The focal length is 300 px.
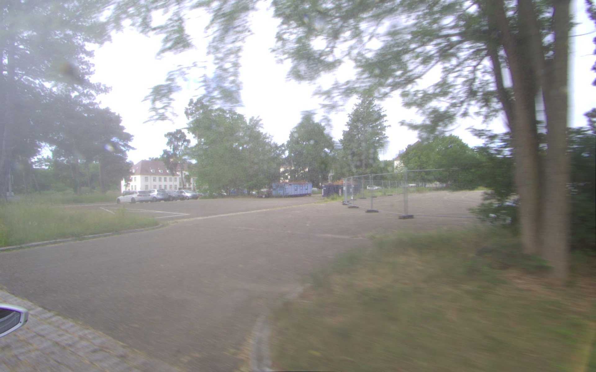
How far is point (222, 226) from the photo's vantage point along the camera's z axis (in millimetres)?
11936

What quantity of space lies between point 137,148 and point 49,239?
49.5 metres

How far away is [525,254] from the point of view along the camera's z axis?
4.26 meters

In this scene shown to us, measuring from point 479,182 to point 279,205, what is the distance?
19.1m

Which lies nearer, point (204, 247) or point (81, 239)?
point (204, 247)

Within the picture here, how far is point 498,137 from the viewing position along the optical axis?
521 cm

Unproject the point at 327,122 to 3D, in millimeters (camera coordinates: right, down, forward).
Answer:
(421, -966, 4408)

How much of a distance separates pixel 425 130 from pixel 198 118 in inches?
278

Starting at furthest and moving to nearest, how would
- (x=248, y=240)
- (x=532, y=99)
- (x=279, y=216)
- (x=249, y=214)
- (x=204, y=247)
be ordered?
(x=249, y=214), (x=279, y=216), (x=248, y=240), (x=204, y=247), (x=532, y=99)

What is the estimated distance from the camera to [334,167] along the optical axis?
423cm

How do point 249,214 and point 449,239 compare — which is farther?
point 249,214

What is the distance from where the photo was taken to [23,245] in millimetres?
8588

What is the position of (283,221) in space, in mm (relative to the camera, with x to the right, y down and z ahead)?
(-618, 1235, 13005)

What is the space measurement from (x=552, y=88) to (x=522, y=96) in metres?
0.45

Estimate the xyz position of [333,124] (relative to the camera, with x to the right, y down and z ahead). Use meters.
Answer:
(0.52, -0.95, 4.48)

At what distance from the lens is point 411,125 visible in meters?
8.53

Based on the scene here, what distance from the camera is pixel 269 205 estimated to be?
2438 centimetres

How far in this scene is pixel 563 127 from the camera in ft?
11.3

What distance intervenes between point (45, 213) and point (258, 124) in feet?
40.8

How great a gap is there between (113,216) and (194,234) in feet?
18.8

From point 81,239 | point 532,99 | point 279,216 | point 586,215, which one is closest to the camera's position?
point 532,99

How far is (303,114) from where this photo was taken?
4.14 metres

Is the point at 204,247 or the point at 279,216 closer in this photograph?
the point at 204,247
